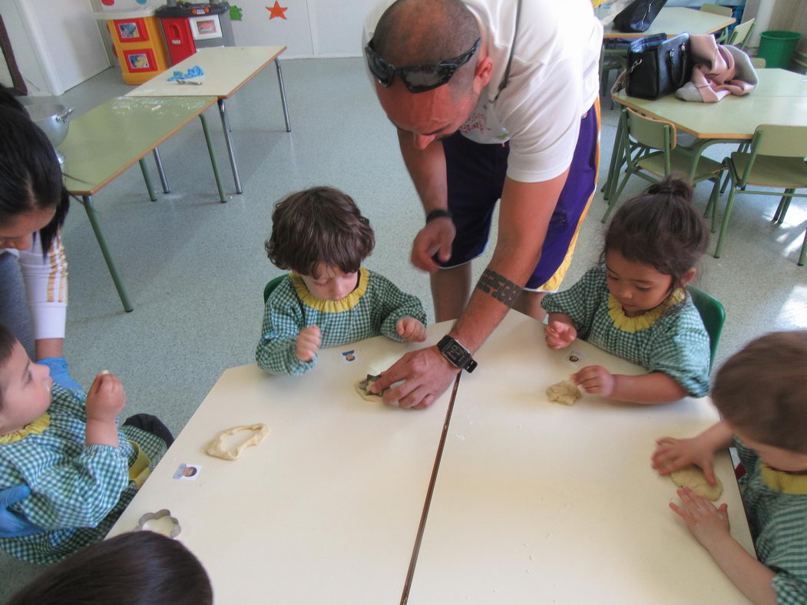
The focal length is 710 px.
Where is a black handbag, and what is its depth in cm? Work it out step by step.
Position in the image: (658, 65)
Edges: (627, 91), (689, 41)
Size in pixels = √((689 - 627)² + (91 - 41)²) = 80 px
Real size ≈ 30.8 cm
Depth = focal length × real size / size in pixels = 710 × 30.8 / 80 = 273.4 cm
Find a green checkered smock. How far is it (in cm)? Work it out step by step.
Position in the image: (329, 319)
Edges: (259, 339), (416, 298)
Size in pixels = √((416 - 259)² + (339 - 298)²) = 162 px
Real size ≈ 32.4 cm
Depth = focal length × real size / size in pixels = 710 × 32.4 / 162 = 142.0 cm
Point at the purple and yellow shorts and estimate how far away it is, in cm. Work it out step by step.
Position in the image: (487, 190)
Edges: (449, 204), (593, 194)
Size in pixels = √((593 - 449)² + (204 - 194)²) = 144 px
Real size ≈ 32.4 cm
Depth = focal length × real size / size in pixels = 710 × 32.4 / 144 = 159.8 cm
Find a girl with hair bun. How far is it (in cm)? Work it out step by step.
Position in the image: (642, 300)
Edges: (626, 400), (663, 180)
Size in pixels = √((663 - 626)² + (400 - 180)²) = 223 px
Real size ≈ 39.3 cm
Depth = focal length × real size / size in pixels = 710 × 39.3 / 223 = 125.1 cm
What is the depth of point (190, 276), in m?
2.701
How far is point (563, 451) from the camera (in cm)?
114.2
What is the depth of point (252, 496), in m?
1.113
